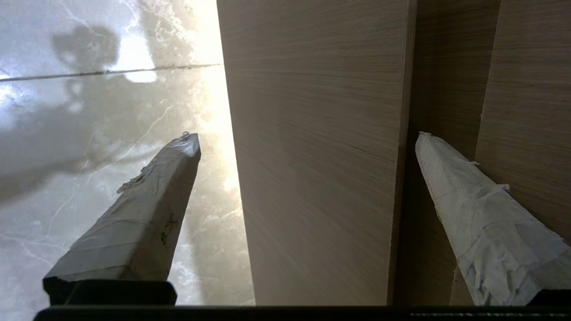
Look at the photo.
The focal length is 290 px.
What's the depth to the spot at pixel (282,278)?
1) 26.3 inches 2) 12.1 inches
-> 2)
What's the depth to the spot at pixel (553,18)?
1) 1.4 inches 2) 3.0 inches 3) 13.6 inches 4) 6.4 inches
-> 2)
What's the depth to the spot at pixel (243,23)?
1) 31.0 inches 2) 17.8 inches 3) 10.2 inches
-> 3)
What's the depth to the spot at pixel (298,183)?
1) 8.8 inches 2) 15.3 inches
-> 1)
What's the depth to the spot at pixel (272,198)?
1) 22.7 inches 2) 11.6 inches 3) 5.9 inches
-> 2)
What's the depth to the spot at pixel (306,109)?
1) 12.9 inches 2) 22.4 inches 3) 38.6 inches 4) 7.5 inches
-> 4)
